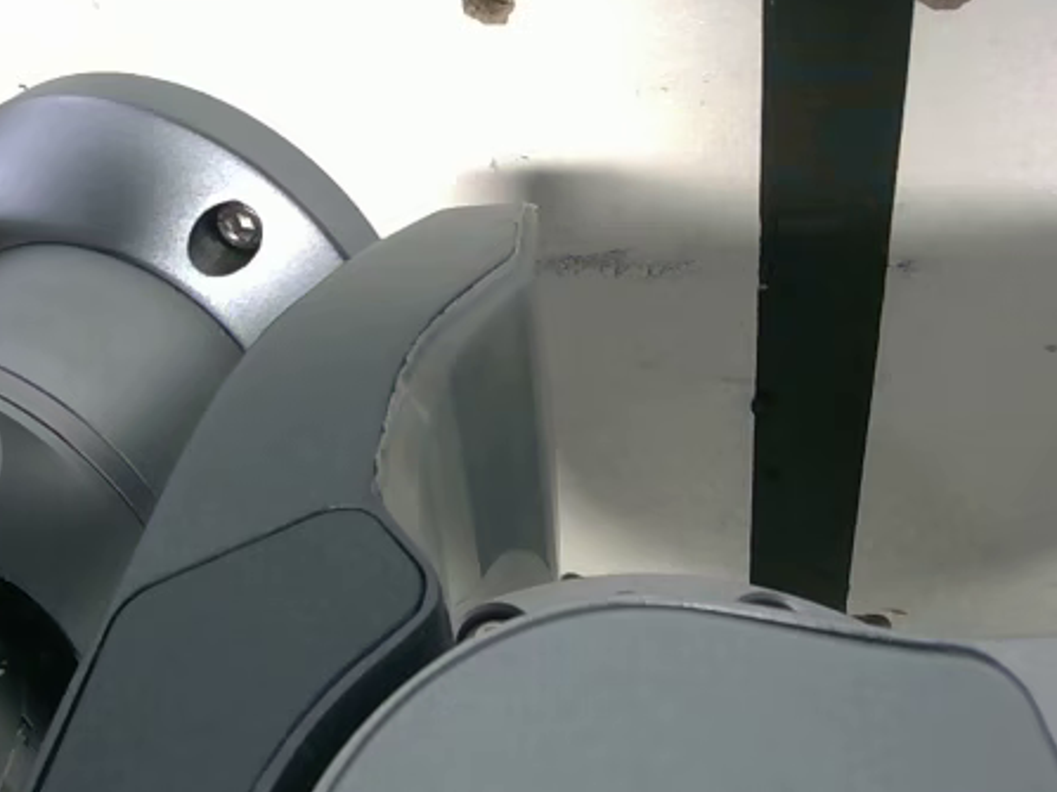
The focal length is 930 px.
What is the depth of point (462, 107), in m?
0.152
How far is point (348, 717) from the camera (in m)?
0.064
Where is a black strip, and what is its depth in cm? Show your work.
Pixel: (833, 239)
Edge pixels: (760, 241), (887, 254)
Apparent size = √((887 - 760)² + (254 - 241)²) = 128 px
Real size ≈ 2.0 cm
Depth = focal length × real size / apparent size = 930 × 2.0 / 128 = 14.5 cm
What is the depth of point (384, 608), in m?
0.067
